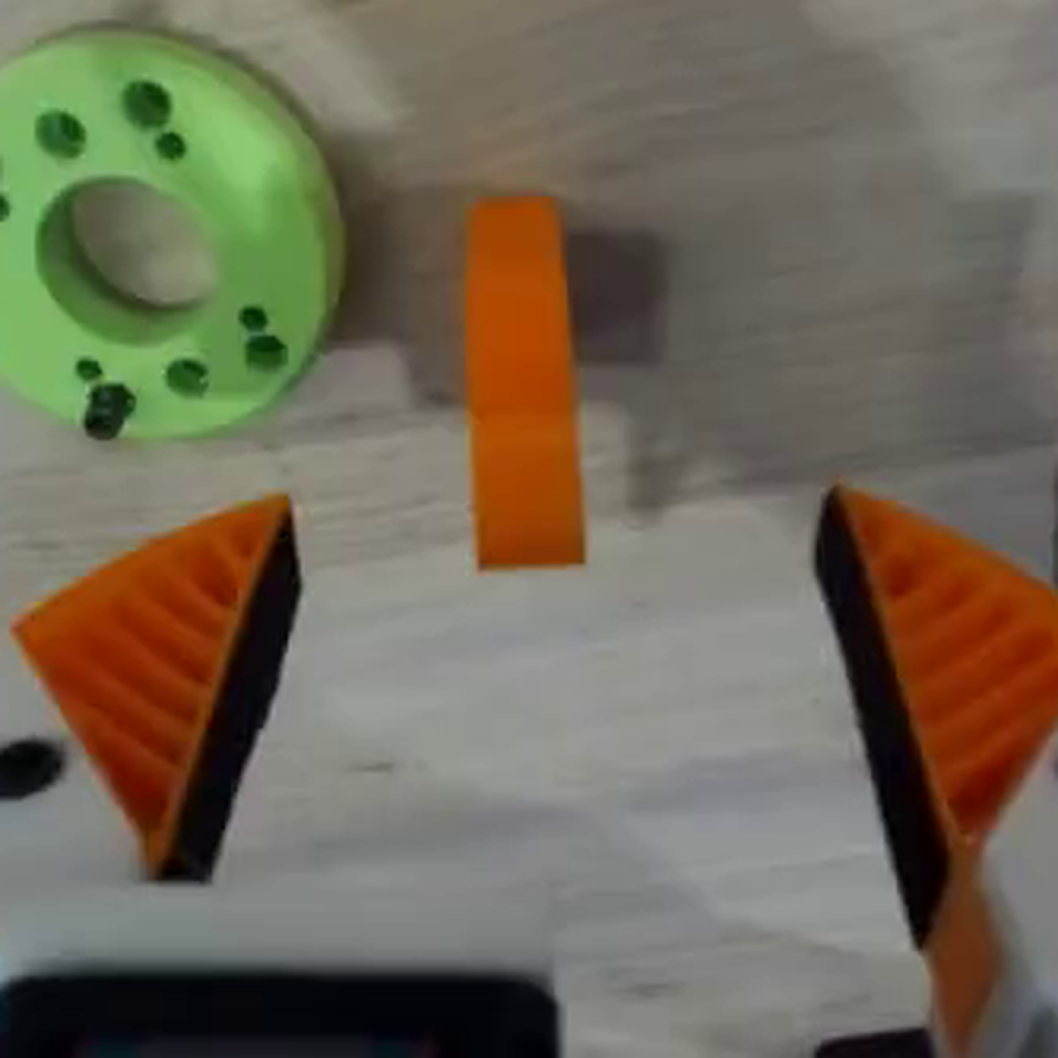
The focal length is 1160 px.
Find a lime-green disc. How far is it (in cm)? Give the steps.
Position in the image: (118, 106)
Edges: (131, 33), (131, 435)
Span in pixels = 435 − 33 = 402 px
True span ≈ 8.8 cm
Depth = focal length × true span ÷ span in pixels = 1160 × 8.8 ÷ 402 = 25.4 cm
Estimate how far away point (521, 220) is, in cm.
24.7
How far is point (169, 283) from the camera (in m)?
0.269
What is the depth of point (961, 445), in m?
0.298
